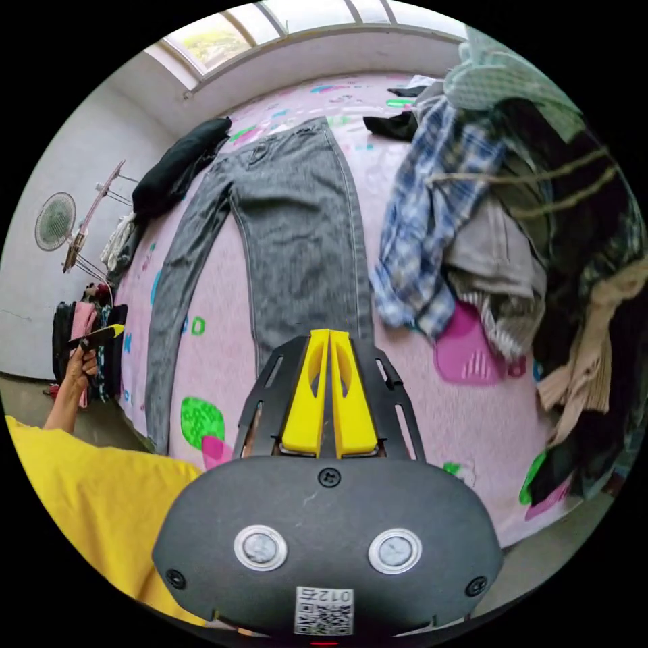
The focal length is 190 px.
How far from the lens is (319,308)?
0.259 meters

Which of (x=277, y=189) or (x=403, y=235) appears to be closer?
(x=403, y=235)

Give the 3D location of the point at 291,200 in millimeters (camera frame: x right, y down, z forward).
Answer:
(-58, -240, 301)

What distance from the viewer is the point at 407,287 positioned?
0.209 m

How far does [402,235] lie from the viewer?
208 mm

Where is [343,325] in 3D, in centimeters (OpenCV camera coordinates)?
(2.6, -0.6, 24.8)

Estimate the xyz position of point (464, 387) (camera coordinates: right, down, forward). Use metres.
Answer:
(0.183, 0.075, 0.199)

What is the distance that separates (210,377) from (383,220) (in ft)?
1.273

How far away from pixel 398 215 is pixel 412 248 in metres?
0.065

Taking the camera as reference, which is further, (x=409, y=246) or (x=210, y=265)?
(x=210, y=265)

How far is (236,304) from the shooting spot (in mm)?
297

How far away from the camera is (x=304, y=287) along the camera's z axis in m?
0.269

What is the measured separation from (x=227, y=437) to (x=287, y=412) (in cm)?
29.0

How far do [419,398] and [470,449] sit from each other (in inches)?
4.51

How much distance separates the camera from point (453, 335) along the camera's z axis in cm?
21.2

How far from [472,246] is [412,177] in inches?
5.61

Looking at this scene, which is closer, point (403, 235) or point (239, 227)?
point (403, 235)

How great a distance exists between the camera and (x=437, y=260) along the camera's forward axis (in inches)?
7.64

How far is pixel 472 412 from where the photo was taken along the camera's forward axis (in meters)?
0.190

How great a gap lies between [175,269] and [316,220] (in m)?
0.373

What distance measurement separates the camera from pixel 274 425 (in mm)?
62
